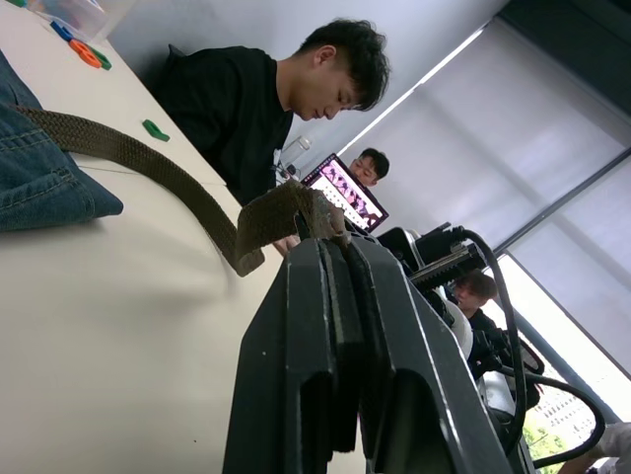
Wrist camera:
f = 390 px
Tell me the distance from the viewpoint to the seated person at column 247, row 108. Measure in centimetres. 91
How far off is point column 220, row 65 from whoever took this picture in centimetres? 86
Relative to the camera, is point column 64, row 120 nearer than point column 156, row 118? Yes
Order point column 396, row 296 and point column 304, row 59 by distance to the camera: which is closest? point column 396, row 296
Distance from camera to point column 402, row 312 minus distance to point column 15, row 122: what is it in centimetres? -16
